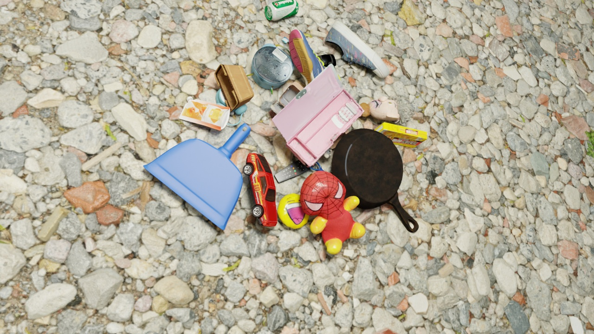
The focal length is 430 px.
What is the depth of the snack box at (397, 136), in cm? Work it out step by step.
Edges: (375, 128), (425, 140)
Real size across the view ~ 15.6 cm
Apparent size = sqrt((425 - 375)**2 + (140 - 128)**2) = 51 px
Distance from the camera = focal length * real size / apparent size = 430 * 15.6 / 51 = 131.5 cm
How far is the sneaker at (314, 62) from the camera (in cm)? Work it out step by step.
Edges: (292, 30), (321, 72)
Real size across the view ~ 14.6 cm
Apparent size = sqrt((321 - 292)**2 + (72 - 30)**2) = 51 px
Distance from the camera = focal length * real size / apparent size = 430 * 14.6 / 51 = 123.1 cm
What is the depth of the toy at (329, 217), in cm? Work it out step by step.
Edges: (311, 174), (360, 237)
Real size across the view ~ 20.9 cm
Apparent size = sqrt((360 - 311)**2 + (237 - 174)**2) = 80 px
Distance from the camera = focal length * real size / apparent size = 430 * 20.9 / 80 = 112.3 cm
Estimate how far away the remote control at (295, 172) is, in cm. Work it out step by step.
Edges: (276, 181), (307, 166)
Real size across the view ~ 9.5 cm
Apparent size = sqrt((307 - 276)**2 + (181 - 166)**2) = 34 px
Distance from the camera = focal length * real size / apparent size = 430 * 9.5 / 34 = 120.1 cm
